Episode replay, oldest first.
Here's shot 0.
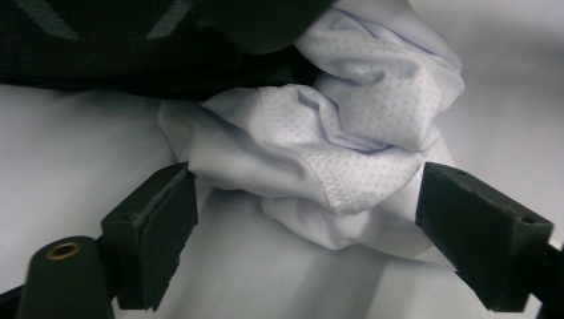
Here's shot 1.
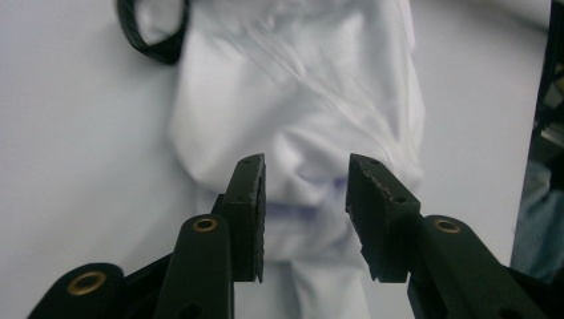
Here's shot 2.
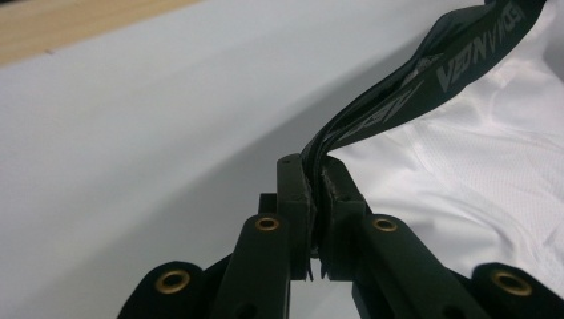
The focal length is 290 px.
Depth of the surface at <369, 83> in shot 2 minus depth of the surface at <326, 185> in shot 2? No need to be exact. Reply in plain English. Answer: Along the viewing axis, the surface at <369, 83> in shot 2 lies beyond the surface at <326, 185> in shot 2 by 0.17 meters.
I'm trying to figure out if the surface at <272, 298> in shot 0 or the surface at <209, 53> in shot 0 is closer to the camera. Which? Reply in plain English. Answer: Of the surface at <209, 53> in shot 0 and the surface at <272, 298> in shot 0, the one nearer the lens is the surface at <209, 53> in shot 0.
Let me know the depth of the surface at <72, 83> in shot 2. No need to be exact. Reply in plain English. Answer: The z-distance from the camera to the surface at <72, 83> in shot 2 is 0.21 meters.
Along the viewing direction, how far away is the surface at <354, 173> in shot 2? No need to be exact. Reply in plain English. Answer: The z-distance from the camera to the surface at <354, 173> in shot 2 is 0.21 meters.
